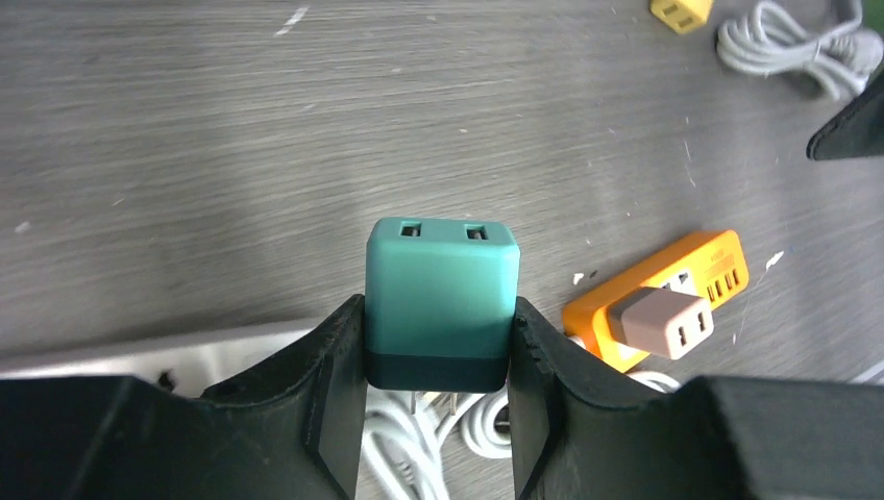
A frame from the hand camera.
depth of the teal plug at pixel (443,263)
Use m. I'd estimate 0.113 m.
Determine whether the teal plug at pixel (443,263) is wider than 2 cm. yes
